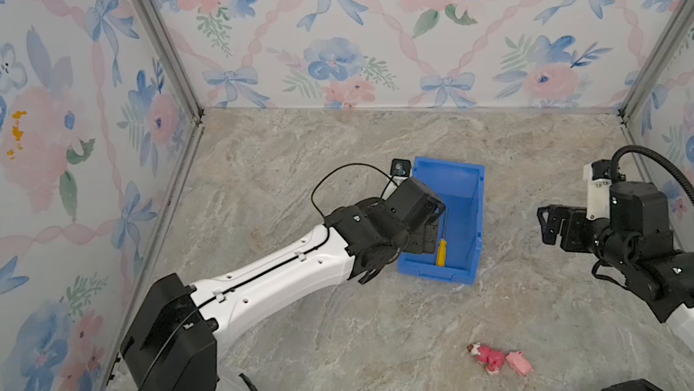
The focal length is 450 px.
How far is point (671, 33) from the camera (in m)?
1.036
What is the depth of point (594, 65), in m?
1.146
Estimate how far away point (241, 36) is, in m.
1.080
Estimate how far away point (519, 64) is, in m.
1.148
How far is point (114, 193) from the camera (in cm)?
91.4
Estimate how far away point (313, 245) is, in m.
0.530
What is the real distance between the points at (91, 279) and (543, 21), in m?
1.081
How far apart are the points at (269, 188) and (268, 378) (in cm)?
41.9
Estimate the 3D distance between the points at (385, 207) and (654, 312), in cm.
35.5
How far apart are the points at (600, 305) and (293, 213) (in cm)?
66.9
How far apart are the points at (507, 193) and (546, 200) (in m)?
0.090
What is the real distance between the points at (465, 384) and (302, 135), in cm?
69.2
